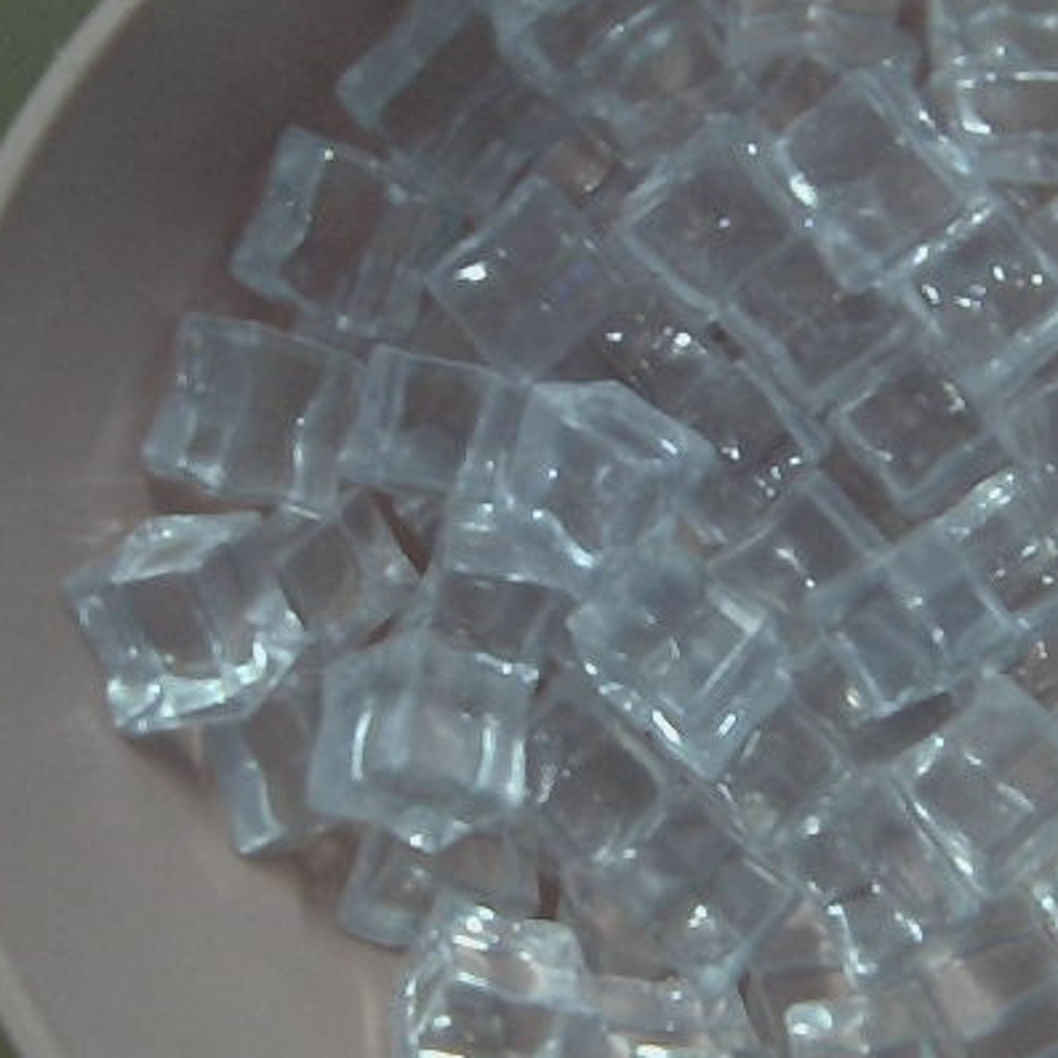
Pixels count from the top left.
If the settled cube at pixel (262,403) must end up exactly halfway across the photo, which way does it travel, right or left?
Right
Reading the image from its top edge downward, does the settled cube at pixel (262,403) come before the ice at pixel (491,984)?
Yes
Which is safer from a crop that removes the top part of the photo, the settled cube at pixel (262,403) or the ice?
The ice
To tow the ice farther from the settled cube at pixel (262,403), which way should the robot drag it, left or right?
Right
